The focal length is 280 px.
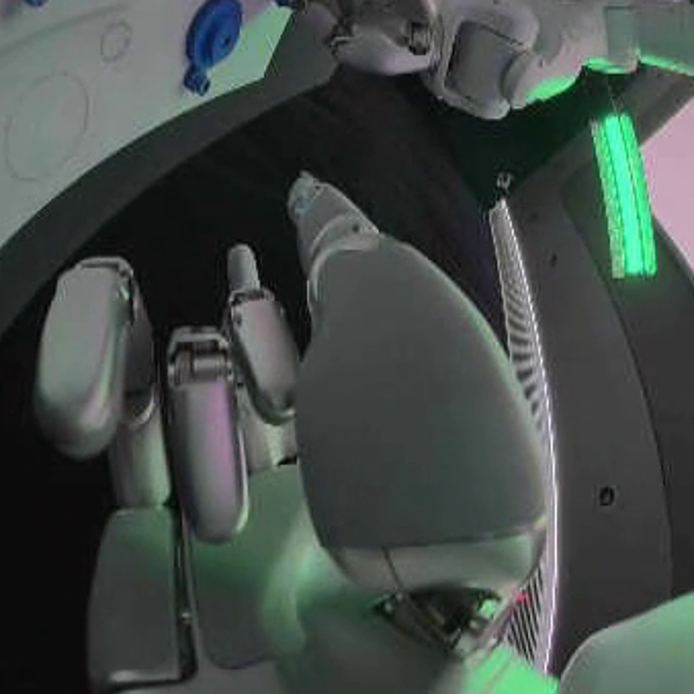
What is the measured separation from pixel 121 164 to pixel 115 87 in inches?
3.65

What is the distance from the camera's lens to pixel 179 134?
0.797 ft

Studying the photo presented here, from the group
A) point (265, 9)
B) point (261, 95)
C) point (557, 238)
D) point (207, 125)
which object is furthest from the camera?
point (557, 238)

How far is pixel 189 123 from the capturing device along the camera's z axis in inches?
9.80

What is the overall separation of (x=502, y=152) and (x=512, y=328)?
57.40 inches

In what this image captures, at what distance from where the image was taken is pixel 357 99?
1366 millimetres

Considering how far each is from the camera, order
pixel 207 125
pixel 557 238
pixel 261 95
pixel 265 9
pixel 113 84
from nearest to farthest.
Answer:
pixel 113 84 → pixel 265 9 → pixel 207 125 → pixel 261 95 → pixel 557 238

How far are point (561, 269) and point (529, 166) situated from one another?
1125mm

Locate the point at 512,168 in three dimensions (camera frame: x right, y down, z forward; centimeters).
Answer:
(168.8, -135.0, 224.3)

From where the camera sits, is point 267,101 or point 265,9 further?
point 267,101

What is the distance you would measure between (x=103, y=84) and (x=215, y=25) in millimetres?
101

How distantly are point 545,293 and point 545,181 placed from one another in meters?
1.157

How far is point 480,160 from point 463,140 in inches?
9.07

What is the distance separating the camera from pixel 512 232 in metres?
2.234

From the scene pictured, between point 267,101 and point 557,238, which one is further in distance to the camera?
point 557,238

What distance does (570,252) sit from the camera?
66.57 inches

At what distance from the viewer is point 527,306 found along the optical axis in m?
1.807

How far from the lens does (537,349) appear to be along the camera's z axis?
1613mm

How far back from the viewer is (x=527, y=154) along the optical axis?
2.165 meters

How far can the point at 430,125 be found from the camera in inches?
83.25

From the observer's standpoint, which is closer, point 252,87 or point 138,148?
point 138,148

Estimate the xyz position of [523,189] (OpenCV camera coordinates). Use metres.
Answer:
(1.842, -1.224, 2.333)

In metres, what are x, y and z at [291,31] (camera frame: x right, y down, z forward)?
(-0.073, -0.361, 0.284)
